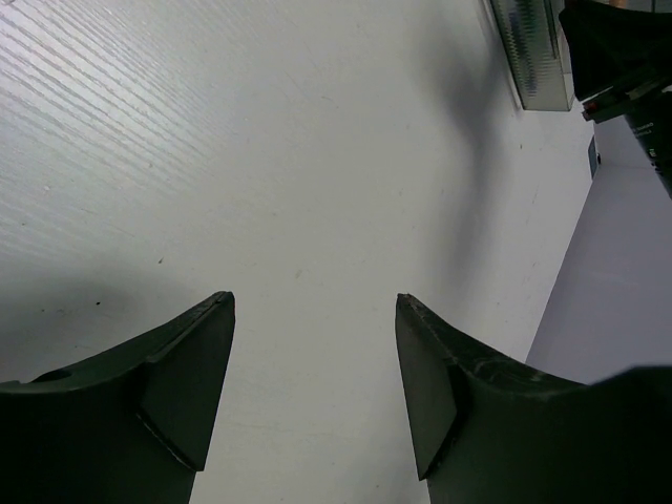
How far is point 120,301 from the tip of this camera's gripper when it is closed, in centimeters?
10.9

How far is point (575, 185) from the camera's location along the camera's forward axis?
28.86 inches

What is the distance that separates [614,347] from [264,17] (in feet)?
2.643

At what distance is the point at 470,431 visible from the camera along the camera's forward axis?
6.9 cm

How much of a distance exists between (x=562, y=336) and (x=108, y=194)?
2.729ft

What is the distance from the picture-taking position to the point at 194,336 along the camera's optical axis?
10.7cm

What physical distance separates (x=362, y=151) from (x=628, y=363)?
69.9 cm

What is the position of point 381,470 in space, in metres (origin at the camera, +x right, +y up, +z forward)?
(0.059, -0.235, 0.448)

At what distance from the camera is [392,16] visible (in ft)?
0.951

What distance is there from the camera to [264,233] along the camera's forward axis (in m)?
0.254

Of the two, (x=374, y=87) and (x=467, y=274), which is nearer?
(x=374, y=87)

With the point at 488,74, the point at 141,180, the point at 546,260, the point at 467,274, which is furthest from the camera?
the point at 546,260

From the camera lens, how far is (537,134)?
53.9 cm

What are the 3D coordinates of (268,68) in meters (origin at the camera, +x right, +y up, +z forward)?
(-0.033, 0.104, 0.228)

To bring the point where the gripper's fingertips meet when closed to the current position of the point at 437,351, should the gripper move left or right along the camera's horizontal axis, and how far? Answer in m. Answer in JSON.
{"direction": "right", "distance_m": 0.029}

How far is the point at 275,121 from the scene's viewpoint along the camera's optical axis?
0.788ft

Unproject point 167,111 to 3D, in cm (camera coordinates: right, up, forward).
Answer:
(-7.6, 6.9, 19.5)

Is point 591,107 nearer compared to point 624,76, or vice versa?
point 624,76

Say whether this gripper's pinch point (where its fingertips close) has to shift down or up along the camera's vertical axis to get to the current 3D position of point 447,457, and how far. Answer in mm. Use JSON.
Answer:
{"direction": "down", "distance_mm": 24}

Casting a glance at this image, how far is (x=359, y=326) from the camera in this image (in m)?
0.351

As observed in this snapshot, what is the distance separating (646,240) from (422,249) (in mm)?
632

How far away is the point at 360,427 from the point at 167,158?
30.7cm

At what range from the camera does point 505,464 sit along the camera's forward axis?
0.060 m

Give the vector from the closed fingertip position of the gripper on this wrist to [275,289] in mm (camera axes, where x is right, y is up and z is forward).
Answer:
(-29, -5, 122)

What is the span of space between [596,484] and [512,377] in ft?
0.105

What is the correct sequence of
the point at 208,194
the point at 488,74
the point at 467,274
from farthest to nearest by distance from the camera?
the point at 467,274 > the point at 488,74 > the point at 208,194
